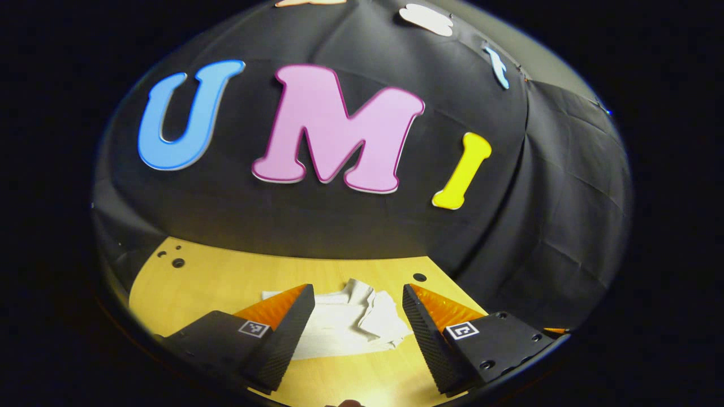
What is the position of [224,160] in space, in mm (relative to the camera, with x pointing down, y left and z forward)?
(-114, 299, 297)

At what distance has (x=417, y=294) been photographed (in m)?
0.12

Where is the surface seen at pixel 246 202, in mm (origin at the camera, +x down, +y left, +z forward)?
(-13, 280, 374)

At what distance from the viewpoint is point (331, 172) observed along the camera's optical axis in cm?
39.3

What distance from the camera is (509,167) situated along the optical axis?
578 millimetres

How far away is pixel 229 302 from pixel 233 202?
0.965 ft

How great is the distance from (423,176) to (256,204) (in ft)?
1.47

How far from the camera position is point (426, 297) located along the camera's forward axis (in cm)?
11.8

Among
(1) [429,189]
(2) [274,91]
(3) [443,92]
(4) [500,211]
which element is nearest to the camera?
(2) [274,91]

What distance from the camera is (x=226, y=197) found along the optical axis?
1.143 feet

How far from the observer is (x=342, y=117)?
33.1 centimetres

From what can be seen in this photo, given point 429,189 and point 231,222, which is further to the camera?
point 429,189

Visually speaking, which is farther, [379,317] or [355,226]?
[355,226]

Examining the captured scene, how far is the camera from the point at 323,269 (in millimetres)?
555

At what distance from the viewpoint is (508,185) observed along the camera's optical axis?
25.29 inches

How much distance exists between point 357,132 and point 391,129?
0.263ft

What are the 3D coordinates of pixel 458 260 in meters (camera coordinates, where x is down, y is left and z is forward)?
(0.325, -0.508, 0.821)

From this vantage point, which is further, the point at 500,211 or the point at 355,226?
the point at 500,211

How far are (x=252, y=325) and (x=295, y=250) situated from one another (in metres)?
0.50

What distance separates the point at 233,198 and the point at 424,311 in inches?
17.65

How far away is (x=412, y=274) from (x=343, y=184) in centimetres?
46.9

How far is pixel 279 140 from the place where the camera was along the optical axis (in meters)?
0.32

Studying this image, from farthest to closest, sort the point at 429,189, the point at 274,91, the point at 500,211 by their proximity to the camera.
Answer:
1. the point at 500,211
2. the point at 429,189
3. the point at 274,91
